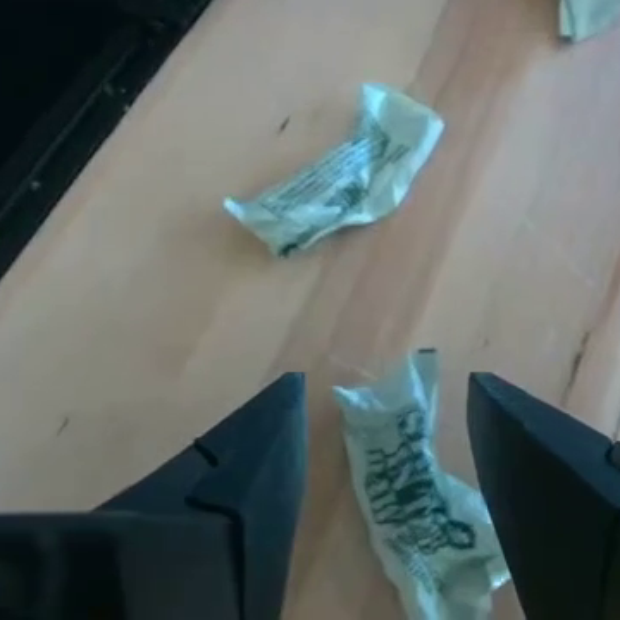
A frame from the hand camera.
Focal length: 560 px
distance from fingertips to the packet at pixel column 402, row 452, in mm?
approx 9 mm
